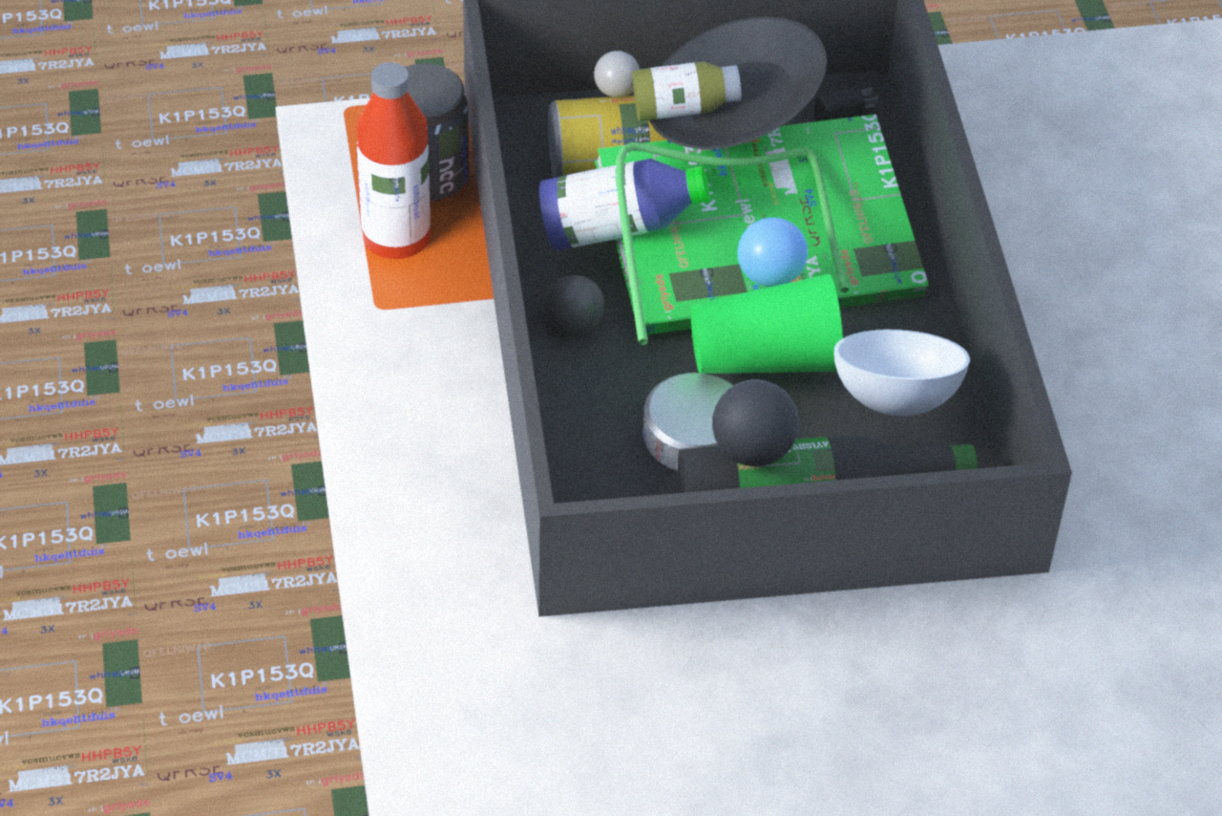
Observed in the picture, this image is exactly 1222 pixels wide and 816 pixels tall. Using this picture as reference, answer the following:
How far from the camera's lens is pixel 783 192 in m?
2.366

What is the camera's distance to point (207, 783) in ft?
9.921

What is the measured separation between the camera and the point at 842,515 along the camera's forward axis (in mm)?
2083

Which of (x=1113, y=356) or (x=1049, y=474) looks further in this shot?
(x=1113, y=356)

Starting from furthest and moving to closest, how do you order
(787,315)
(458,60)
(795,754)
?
1. (458,60)
2. (787,315)
3. (795,754)

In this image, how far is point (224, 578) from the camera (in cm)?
321.3

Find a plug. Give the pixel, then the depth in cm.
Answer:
[843,104], 247.9 cm

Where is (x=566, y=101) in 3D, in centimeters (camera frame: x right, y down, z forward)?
(-3.8, -26.5, 240.9)

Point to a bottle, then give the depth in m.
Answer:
(393, 167), 2.299 m

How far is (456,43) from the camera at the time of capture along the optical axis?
151.42 inches

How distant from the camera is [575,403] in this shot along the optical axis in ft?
7.450

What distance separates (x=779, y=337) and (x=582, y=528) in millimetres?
268

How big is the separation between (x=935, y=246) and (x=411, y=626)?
59.9 centimetres

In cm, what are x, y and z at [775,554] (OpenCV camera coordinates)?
(12.5, 11.1, 210.8)

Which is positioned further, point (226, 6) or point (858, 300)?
point (226, 6)

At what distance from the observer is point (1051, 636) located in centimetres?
212.9

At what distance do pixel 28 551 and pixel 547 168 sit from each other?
106.2cm

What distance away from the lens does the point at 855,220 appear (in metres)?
2.364

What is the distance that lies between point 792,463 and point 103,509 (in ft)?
4.405
